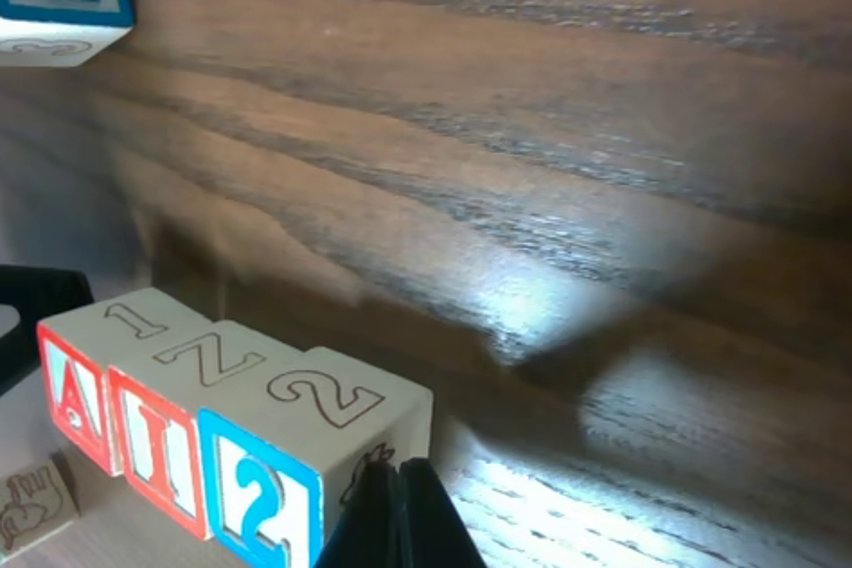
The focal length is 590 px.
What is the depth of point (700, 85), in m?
0.069
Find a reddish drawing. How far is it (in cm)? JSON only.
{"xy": [297, 385], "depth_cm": 10.7}
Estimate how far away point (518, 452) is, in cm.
9.9
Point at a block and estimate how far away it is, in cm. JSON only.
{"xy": [13, 17], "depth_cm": 11.1}
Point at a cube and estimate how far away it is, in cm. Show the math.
Location: (317, 414)
Edges: (214, 529), (374, 369)
Span in pixels = √((374 − 214)² + (529 − 369)²) = 226 px
Physical span ≈ 4.1 cm
Distance from the camera = focal length × physical span ÷ span in pixels = 590 × 4.1 ÷ 226 = 10.7 cm
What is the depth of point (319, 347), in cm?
12.1
